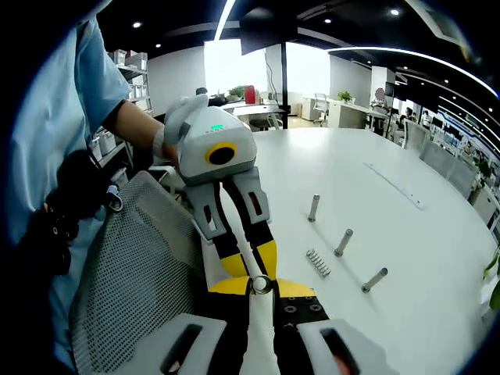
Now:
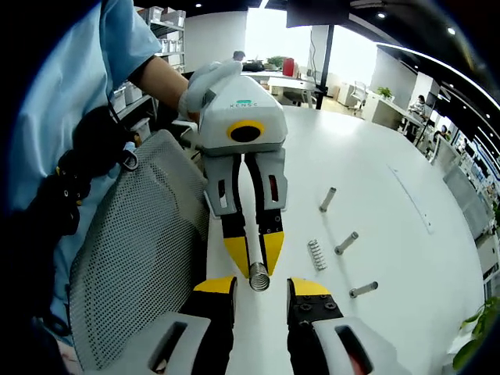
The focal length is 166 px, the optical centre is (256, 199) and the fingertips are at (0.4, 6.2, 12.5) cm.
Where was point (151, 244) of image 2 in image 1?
[149, 286]
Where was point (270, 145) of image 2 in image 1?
[244, 165]
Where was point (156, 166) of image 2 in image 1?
[141, 209]
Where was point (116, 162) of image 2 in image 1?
[101, 205]
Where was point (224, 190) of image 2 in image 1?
[210, 214]
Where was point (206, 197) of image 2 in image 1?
[195, 224]
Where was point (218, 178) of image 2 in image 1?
[203, 204]
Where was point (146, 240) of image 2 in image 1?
[142, 282]
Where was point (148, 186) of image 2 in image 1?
[136, 228]
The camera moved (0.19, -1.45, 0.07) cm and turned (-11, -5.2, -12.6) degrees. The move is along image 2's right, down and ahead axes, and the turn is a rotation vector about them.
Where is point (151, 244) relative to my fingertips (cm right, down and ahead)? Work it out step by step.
Same point in image 1: (149, 286)
Lens distortion: too large to triangulate
Depth ~ 19.2 cm
Right of the camera ~ -14.6 cm
Down from the camera ~ 6.3 cm
Offset = (right, down, depth) - fingertips = (-14.6, 6.3, 19.2) - (0.4, 6.2, 12.5) = (-15.0, 0.1, 6.7) cm
Between the fingers? no
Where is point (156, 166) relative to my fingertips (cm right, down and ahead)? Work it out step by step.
Same point in image 1: (141, 209)
Lens distortion: too large to triangulate
Depth ~ 22.5 cm
Right of the camera ~ -15.9 cm
Down from the camera ~ -5.3 cm
Offset = (right, down, depth) - fingertips = (-15.9, -5.3, 22.5) - (0.4, 6.2, 12.5) = (-16.3, -11.5, 10.0) cm
Between the fingers? no
